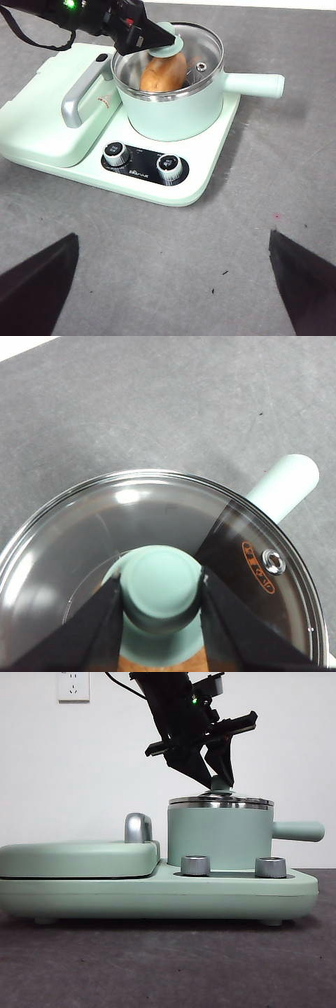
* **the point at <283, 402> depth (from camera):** 16.8 in.
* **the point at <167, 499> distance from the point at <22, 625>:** 3.8 in.
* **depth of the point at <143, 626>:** 4.2 in.
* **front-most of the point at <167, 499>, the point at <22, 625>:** The point at <22, 625>.
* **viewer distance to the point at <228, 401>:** 16.6 in.
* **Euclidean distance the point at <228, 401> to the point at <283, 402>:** 2.9 in.
